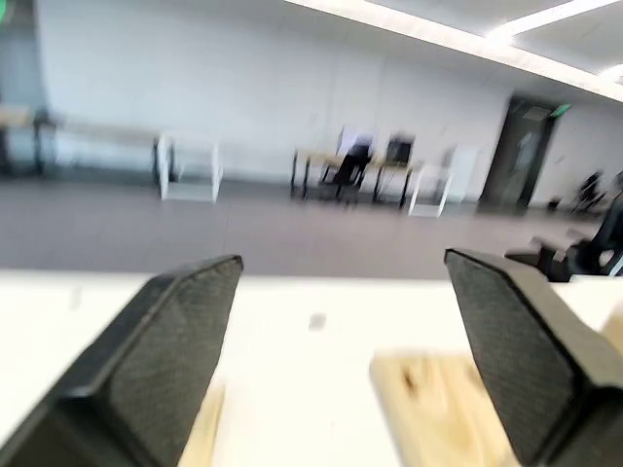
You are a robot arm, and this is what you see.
range to the point at (219,310):
8.6 centimeters
distance from the point at (492,294) to the point at (219,310):
7.3 centimeters
lens-to-point at (492,294) distance:
7.2 centimeters
d(the point at (183,404), the point at (215,293)):
2.8 centimeters
depth reading for the point at (507,325):
6.7 centimeters
